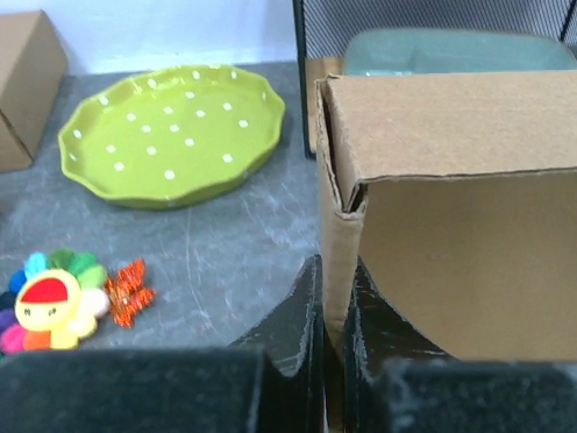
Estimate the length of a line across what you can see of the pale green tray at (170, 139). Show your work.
True size ≈ 18.3 cm
Opposite edges: (61, 152), (282, 122)
Size in the image = √((282 − 61)² + (152 − 122)²) = 223 px
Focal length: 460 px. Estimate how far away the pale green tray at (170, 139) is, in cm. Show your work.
Depth = focal length × true size / size in the image = 460 × 18.3 / 223 = 37.7 cm
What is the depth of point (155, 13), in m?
0.495
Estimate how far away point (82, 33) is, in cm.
50.2
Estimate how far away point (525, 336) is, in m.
0.196
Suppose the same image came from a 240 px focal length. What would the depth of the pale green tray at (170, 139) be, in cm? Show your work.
Depth = focal length × true size / size in the image = 240 × 18.3 / 223 = 19.7 cm
